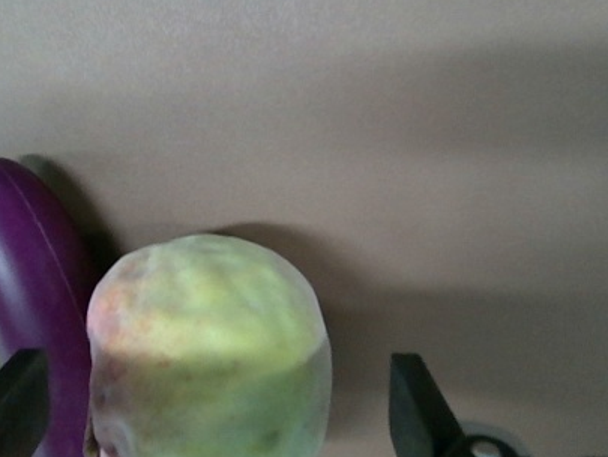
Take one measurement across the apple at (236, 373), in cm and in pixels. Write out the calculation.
Actual span ≈ 6.1 cm
Endpoints: (92, 373), (331, 373)
Span in pixels = 331 − 92 = 239 px
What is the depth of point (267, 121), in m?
0.185
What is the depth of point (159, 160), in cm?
19.9
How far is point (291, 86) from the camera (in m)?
0.181
